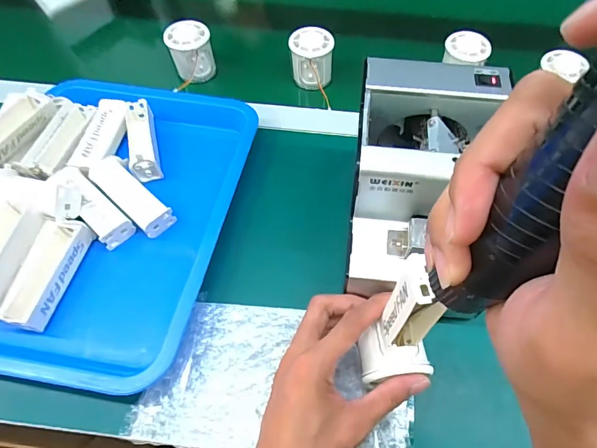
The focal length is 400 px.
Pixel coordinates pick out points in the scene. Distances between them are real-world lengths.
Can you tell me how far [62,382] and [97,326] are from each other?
74 millimetres

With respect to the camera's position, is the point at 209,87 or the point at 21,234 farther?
the point at 209,87

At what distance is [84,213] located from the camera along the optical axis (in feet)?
1.361

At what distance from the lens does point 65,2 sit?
62.4 centimetres

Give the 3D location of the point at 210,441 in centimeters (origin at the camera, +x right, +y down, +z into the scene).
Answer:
(-7.0, 17.4, 32.6)

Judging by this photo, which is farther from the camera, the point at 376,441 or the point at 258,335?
the point at 258,335

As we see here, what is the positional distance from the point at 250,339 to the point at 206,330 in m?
0.042

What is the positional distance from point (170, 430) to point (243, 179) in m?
0.250

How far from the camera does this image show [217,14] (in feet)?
4.500

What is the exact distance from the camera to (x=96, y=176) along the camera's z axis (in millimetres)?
445

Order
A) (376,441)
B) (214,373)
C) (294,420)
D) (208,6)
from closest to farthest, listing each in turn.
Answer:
(294,420) < (376,441) < (214,373) < (208,6)

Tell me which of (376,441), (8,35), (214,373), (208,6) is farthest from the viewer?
(208,6)

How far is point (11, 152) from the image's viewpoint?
451mm

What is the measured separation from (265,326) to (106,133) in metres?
0.297

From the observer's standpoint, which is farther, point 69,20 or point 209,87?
point 209,87

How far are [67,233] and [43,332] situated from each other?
0.300 ft

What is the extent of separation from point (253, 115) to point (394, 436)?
365mm

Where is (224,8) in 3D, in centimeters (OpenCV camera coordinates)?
(-24.4, -72.5, 136.3)

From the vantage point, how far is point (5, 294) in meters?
0.368

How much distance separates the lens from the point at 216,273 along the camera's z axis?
0.407m

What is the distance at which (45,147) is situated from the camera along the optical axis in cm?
46.1

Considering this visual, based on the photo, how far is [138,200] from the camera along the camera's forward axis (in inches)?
16.69

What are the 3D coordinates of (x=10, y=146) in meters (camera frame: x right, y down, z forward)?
(-0.305, -0.082, 0.450)
